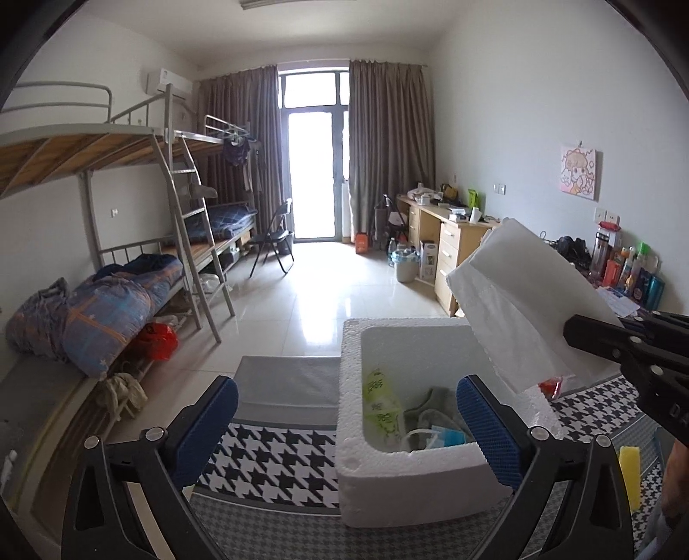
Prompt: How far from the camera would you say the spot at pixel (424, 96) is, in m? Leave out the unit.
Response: 2.692

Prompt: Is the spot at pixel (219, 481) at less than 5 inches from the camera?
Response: no

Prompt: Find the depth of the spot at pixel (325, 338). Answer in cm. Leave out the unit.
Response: 174.7

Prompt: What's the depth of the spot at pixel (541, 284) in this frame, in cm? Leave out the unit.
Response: 11.7

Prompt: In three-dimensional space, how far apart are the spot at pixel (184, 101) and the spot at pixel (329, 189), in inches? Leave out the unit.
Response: 96.8

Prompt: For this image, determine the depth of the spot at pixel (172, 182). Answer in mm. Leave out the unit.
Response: 1167

